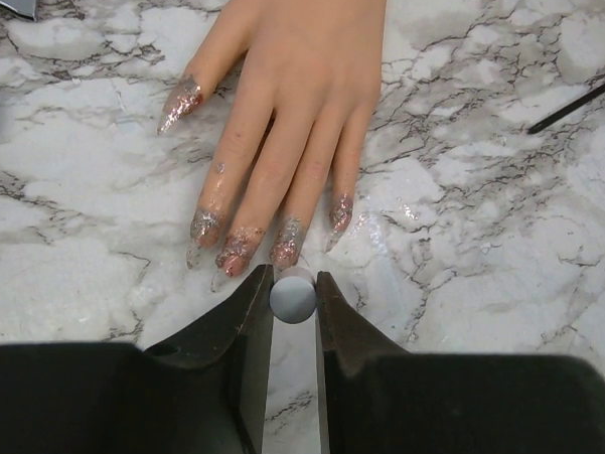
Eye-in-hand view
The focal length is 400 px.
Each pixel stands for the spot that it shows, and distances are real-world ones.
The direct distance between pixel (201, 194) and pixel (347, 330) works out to 10.6 cm.
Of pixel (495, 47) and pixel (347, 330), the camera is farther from pixel (495, 47).
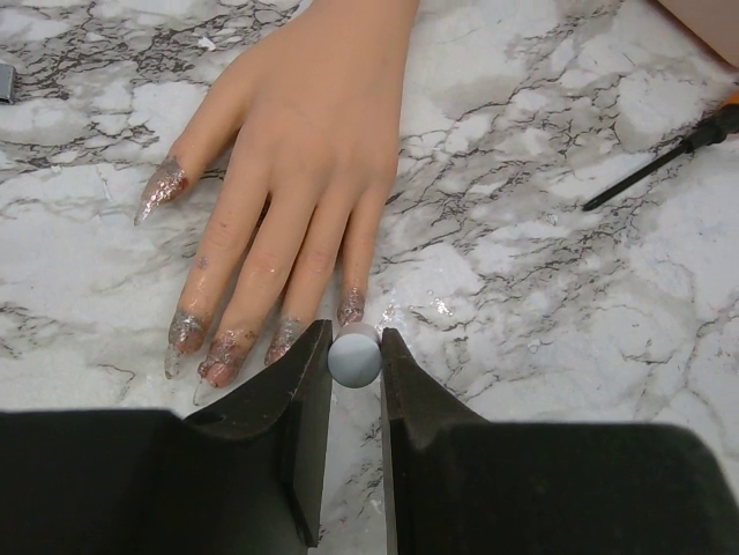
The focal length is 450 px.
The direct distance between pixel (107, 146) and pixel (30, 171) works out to 3.1 cm.
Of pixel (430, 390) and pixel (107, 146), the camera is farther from pixel (107, 146).
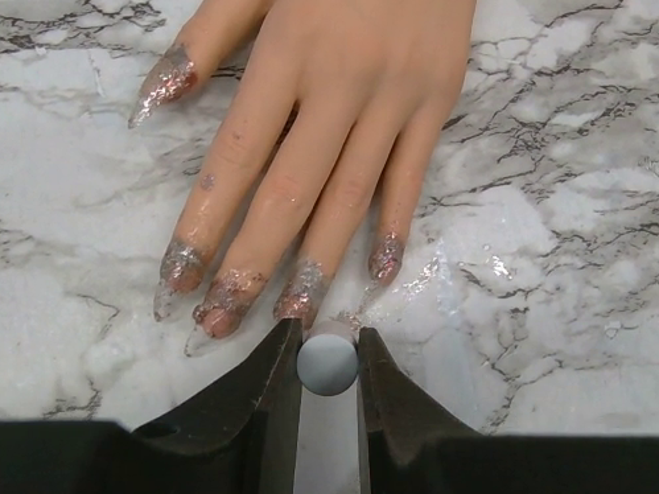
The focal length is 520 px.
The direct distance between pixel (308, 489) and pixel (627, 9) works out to 22.7 cm.
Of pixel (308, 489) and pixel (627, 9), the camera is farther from pixel (627, 9).
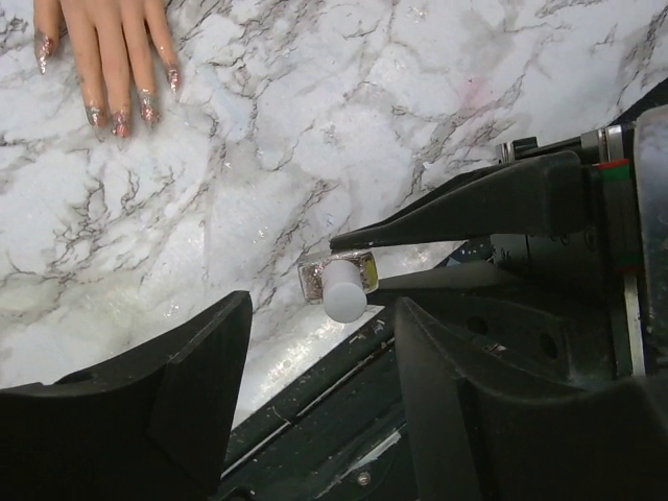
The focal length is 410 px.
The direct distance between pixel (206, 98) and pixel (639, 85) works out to 37.8 cm.
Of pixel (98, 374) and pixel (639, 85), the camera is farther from pixel (639, 85).
